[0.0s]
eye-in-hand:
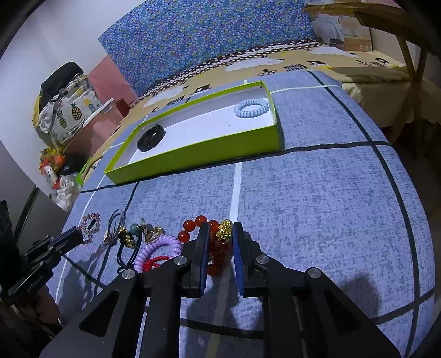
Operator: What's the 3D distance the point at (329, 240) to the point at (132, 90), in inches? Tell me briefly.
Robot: It's about 68.7 inches.
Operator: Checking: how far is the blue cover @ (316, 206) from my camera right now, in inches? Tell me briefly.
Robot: It's about 4.6 inches away.
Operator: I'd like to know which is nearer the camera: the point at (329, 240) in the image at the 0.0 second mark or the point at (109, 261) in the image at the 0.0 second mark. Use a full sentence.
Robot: It's the point at (329, 240) in the image at the 0.0 second mark.
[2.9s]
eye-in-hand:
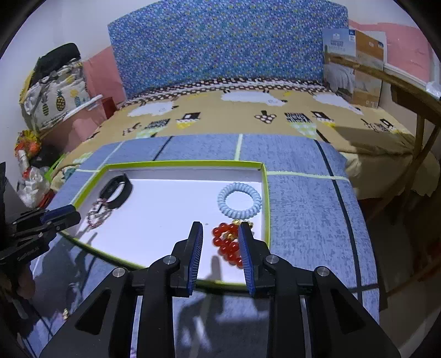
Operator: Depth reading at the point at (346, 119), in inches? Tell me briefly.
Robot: Its depth is about 21.2 inches.
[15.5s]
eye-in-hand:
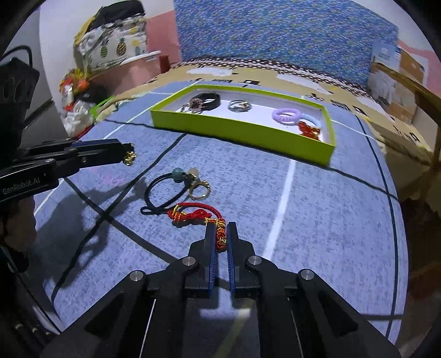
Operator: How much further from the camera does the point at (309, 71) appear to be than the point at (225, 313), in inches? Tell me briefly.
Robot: 34.2 inches.
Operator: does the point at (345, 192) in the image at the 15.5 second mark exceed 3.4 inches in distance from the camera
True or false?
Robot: True.
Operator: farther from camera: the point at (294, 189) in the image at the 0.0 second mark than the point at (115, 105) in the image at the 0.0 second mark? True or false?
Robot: False.
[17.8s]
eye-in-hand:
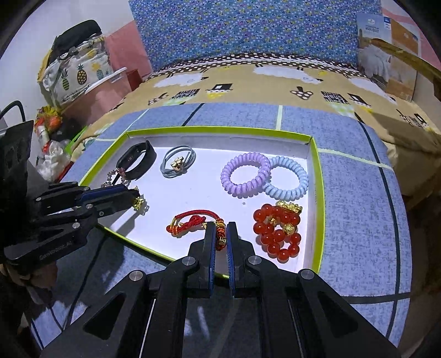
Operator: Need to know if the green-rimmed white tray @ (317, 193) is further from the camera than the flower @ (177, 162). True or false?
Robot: False.
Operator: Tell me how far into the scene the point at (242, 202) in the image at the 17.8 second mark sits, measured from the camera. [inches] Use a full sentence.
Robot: The point at (242, 202) in the image at the 17.8 second mark sits about 6.3 inches away.
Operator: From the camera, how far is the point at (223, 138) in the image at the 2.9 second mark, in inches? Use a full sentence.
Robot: The camera is 12.9 inches from the point at (223, 138) in the image at the 2.9 second mark.
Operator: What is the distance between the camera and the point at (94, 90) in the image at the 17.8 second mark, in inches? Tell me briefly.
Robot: 27.0 inches or so.
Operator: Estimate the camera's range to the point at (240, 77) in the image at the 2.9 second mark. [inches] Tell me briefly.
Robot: About 42.9 inches.
